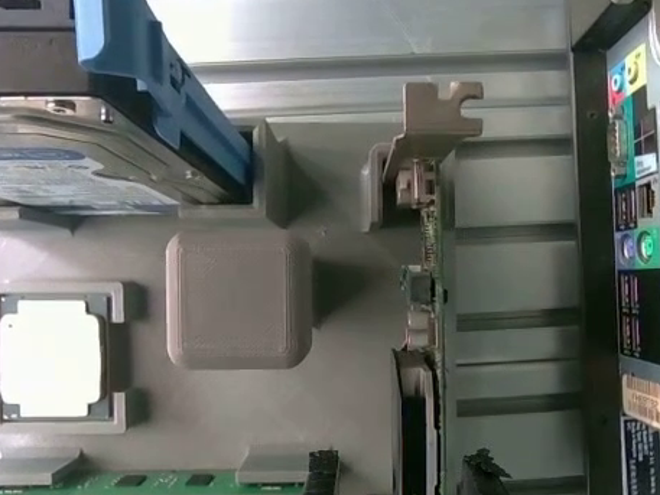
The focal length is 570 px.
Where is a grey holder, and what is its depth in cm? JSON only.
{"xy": [236, 300], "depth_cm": 11.6}
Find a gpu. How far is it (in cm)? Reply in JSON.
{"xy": [426, 303], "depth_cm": 18.9}
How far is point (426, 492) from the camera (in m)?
0.18
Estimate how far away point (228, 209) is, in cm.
21.3
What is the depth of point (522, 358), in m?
0.26
